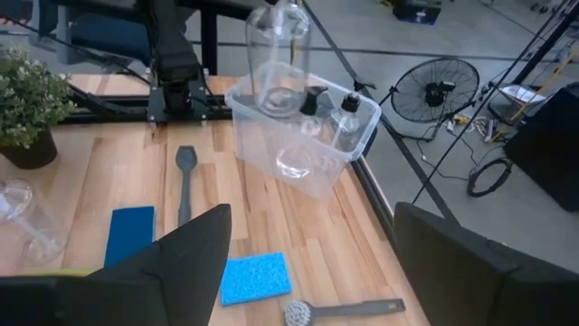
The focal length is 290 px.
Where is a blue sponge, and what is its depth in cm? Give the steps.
Pixel: (256, 279)
Endpoints: (250, 257), (257, 299)
Size in pixels = √((257 - 250)² + (299 - 257)²) = 43 px
Actual size ≈ 6.2 cm
Depth = focal length × actual size / size in pixels = 290 × 6.2 / 43 = 41.8 cm
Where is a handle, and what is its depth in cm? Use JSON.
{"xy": [391, 306], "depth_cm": 45.5}
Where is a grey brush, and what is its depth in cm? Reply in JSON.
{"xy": [300, 312], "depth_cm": 39.8}
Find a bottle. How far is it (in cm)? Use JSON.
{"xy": [37, 232], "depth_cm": 39.3}
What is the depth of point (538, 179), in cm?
202.1
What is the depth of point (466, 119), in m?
2.409
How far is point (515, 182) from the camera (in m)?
2.016
